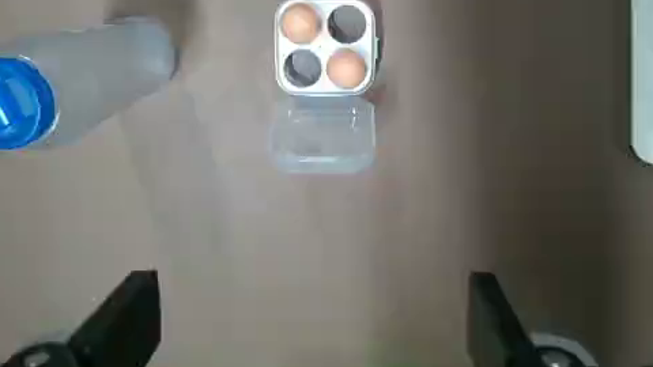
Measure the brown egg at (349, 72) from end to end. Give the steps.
Physical span ≈ 4.1 cm
Edge pixels: (332, 55), (360, 83)
Span in pixels = √((360 − 332)² + (83 − 55)²) = 40 px
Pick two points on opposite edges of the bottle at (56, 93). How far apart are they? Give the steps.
Physical span ≈ 8.5 cm
Edge pixels: (45, 34), (66, 143)
Span in pixels = √((66 − 45)² + (143 − 34)²) = 111 px
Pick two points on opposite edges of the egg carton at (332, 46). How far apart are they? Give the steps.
Physical span ≈ 10.9 cm
Edge pixels: (275, 46), (378, 46)
Span in pixels = 378 − 275 = 103 px
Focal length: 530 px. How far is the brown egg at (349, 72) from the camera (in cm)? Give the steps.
Depth = focal length × physical span ÷ span in pixels = 530 × 4.1 ÷ 40 = 54.3 cm
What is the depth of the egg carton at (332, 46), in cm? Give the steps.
Depth = focal length × physical span ÷ span in pixels = 530 × 10.9 ÷ 103 = 56.1 cm
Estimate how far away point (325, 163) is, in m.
0.488
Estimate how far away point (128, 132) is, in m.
0.610
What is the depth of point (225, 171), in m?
0.620
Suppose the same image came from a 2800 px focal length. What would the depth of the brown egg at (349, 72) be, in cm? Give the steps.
Depth = focal length × physical span ÷ span in pixels = 2800 × 4.1 ÷ 40 = 287.0 cm
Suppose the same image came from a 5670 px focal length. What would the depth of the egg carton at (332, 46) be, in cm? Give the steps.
Depth = focal length × physical span ÷ span in pixels = 5670 × 10.9 ÷ 103 = 600.0 cm
